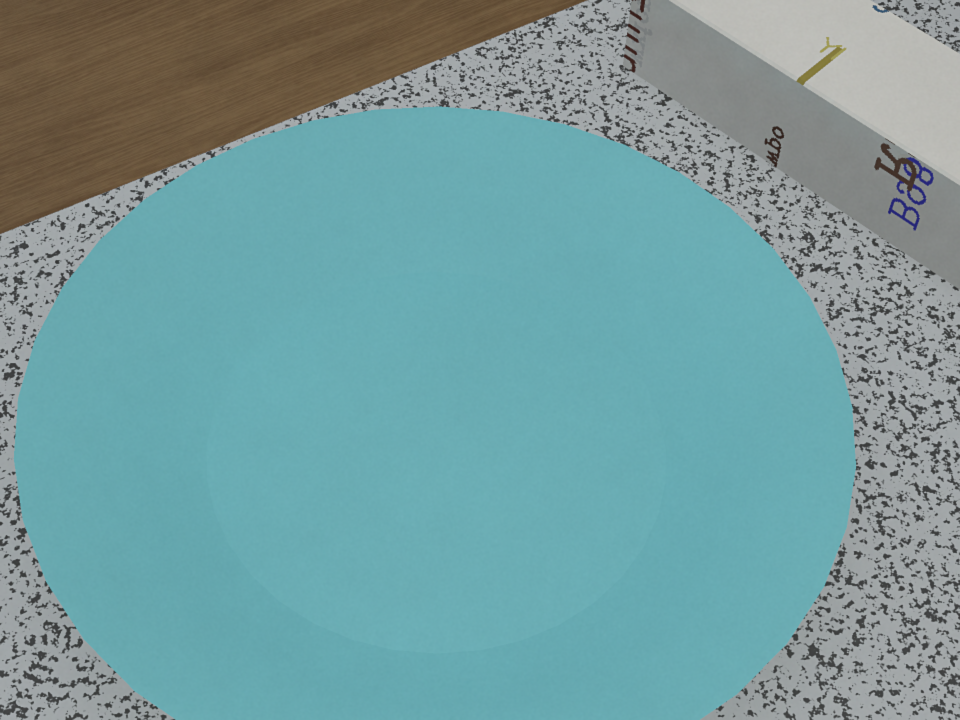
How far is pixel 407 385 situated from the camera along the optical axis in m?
0.456

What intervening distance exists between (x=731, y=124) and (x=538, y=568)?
6.32 inches

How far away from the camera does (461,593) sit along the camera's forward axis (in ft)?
1.378

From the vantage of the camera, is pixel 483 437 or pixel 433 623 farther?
pixel 483 437

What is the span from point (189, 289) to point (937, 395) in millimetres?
198

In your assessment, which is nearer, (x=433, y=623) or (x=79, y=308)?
(x=433, y=623)

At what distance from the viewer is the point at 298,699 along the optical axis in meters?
0.391

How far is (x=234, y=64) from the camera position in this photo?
5.082 ft

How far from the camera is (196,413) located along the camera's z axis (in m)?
0.447

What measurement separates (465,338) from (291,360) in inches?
1.81

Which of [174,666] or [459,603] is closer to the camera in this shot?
[174,666]

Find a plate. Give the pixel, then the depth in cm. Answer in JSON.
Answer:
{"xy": [434, 432], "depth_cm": 44.8}

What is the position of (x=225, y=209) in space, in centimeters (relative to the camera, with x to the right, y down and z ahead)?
(-6.8, -4.0, 47.2)

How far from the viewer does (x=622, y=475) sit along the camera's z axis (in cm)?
44.2

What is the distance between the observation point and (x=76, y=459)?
16.64 inches

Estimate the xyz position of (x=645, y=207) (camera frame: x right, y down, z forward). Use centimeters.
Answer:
(4.5, -4.1, 47.7)

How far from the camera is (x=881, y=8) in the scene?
0.503 metres
